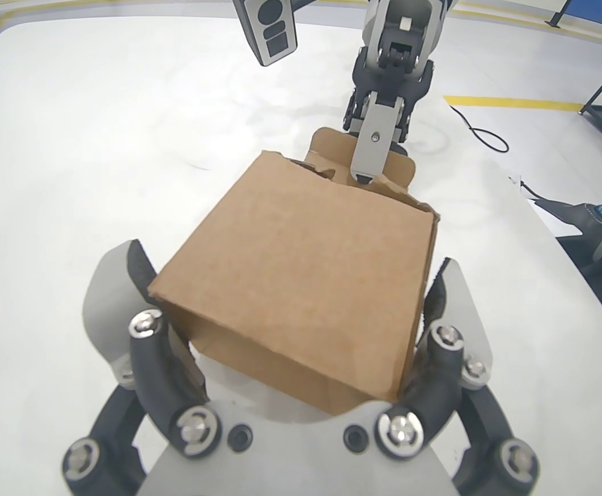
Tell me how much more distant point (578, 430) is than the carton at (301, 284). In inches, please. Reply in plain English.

Point (578, 430) is 2 in farther back.

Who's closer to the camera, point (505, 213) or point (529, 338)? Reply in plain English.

That would be point (529, 338).

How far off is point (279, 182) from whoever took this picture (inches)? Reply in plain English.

Roughly 4 in from the viewpoint.

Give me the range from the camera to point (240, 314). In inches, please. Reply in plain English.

It's 3 in away.

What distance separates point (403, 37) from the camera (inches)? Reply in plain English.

Approximately 6 in.

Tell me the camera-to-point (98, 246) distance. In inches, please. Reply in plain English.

Around 7 in.

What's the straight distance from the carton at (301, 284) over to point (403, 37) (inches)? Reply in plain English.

roughly 7 in

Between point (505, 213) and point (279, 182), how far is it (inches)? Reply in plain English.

That's roughly 9 in.

